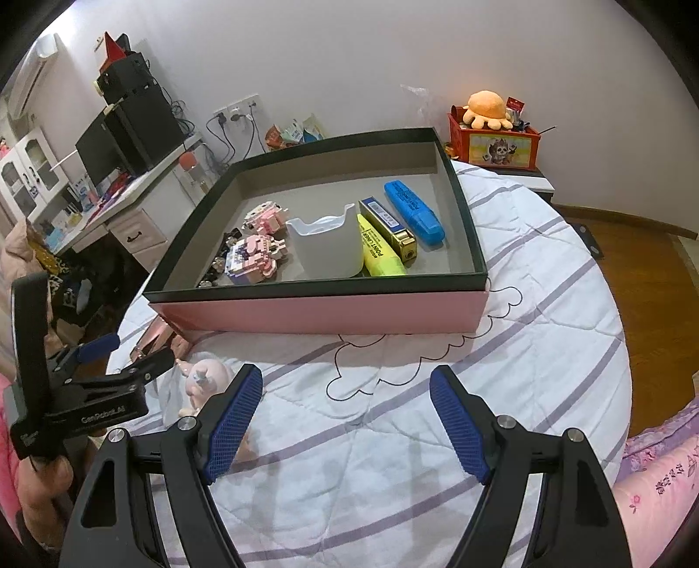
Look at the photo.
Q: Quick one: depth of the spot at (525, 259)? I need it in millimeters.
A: 194
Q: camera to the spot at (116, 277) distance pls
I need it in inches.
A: 48.3
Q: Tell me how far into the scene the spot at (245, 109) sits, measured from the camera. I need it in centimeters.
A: 92.9
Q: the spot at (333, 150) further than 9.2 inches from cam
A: yes
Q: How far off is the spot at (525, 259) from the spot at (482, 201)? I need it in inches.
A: 3.5
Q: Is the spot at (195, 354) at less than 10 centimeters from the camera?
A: no
